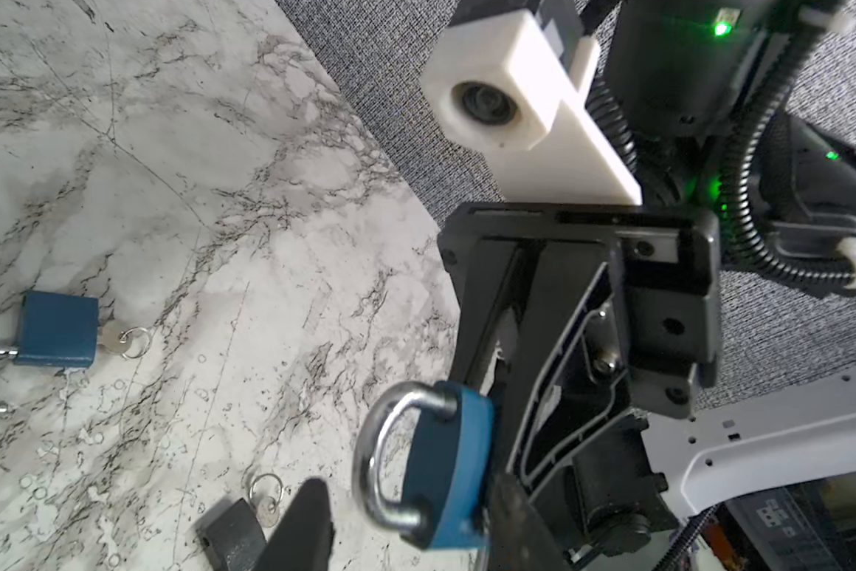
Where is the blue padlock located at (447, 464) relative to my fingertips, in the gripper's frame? Right: 0.4 in, down: 0.8 in and forward: 1.0 in.
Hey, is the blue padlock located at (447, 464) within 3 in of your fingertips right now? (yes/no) Yes.
